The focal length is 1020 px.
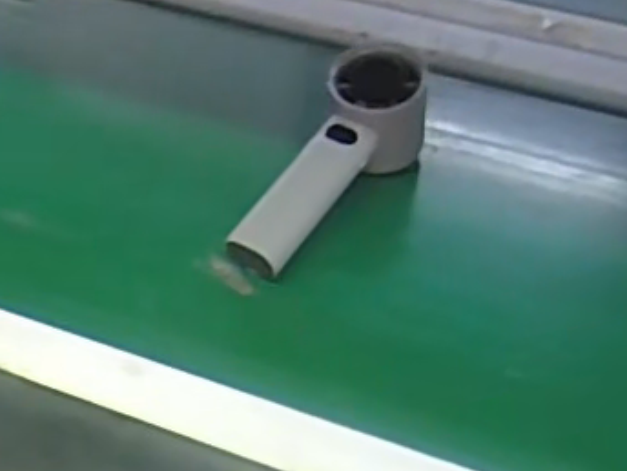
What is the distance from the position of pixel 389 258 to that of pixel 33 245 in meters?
0.20

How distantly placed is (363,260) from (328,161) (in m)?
0.06

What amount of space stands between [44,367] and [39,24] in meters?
0.34

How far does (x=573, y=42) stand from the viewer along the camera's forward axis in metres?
0.70

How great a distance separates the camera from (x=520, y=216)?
0.58 meters

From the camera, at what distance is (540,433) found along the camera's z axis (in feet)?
1.60

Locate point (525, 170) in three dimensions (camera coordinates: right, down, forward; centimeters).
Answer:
(12.7, -3.9, 62.2)

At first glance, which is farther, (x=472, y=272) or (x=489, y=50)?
(x=489, y=50)

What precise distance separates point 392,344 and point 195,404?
0.11 m

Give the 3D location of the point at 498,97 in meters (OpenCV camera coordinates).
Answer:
(0.123, -0.091, 0.688)

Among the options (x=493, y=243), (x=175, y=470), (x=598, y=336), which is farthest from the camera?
(x=493, y=243)

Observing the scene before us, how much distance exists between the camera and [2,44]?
28.51 inches

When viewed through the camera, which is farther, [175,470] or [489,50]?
[489,50]

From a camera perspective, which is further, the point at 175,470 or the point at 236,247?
the point at 236,247

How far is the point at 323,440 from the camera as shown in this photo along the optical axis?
1.528 ft

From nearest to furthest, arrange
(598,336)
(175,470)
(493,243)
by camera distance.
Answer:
1. (175,470)
2. (598,336)
3. (493,243)

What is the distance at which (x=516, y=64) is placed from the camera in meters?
0.70

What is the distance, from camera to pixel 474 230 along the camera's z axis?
575 mm

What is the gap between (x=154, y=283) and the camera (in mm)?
543

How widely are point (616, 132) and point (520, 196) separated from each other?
0.10 metres

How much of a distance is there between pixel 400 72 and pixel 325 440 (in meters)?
0.22

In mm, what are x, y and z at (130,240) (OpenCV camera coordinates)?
(-103, 3, 570)

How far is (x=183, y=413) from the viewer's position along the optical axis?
18.61 inches
